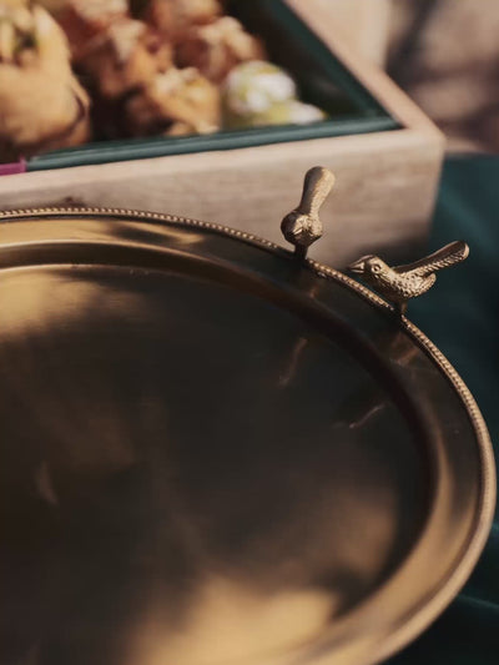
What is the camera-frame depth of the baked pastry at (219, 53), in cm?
93.5
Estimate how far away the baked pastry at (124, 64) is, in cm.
88.3
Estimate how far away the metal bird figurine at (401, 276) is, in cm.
59.1
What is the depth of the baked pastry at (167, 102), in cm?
86.7
